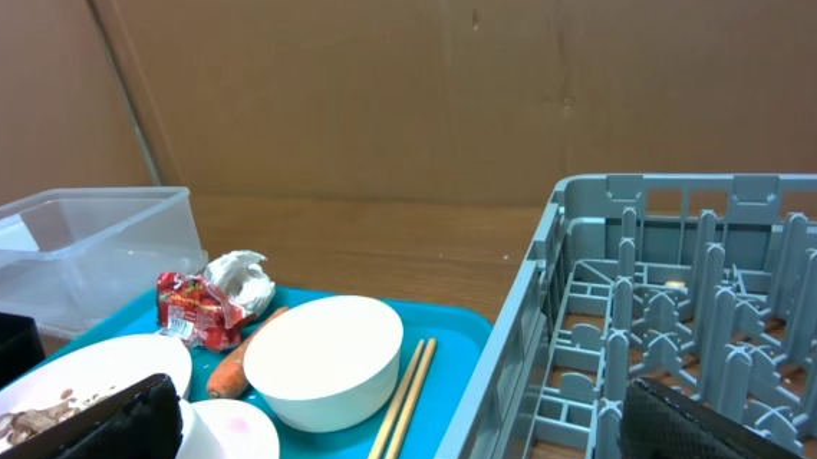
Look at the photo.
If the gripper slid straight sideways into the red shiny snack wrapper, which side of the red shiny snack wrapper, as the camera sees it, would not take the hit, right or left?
left

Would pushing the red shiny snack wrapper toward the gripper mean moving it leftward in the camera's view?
no

